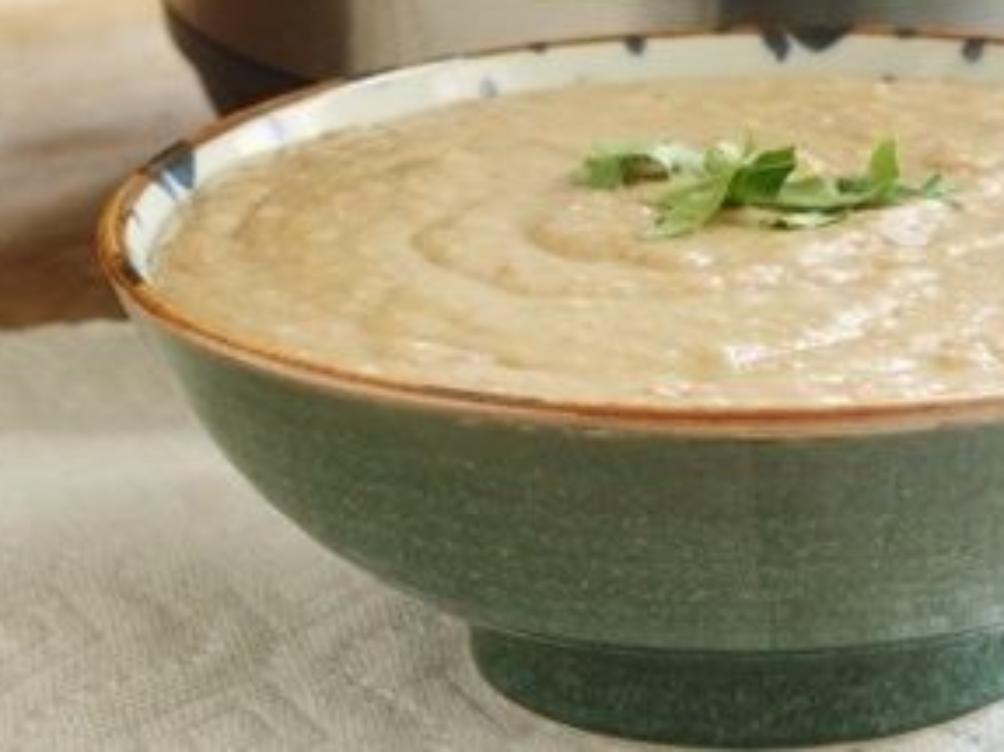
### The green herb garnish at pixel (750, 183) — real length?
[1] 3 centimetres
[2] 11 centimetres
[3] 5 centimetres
[3]

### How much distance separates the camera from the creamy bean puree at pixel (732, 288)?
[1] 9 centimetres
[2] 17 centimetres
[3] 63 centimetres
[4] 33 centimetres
[3]

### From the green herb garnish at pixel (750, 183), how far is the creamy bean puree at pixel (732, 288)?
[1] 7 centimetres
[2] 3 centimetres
[2]

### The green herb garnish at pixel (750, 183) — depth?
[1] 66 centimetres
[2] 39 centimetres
[1]

